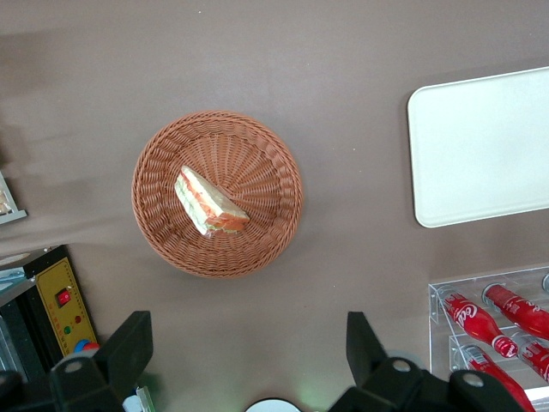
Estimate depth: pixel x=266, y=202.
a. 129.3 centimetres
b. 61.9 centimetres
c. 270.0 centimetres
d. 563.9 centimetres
b
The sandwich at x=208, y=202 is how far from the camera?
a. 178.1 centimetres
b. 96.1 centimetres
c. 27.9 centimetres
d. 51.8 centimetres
d
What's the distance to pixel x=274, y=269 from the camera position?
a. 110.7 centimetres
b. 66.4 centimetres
b
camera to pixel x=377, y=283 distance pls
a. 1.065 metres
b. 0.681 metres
b
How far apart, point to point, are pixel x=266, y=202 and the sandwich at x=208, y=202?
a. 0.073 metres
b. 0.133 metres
b
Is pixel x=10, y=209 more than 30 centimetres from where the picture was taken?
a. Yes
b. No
a
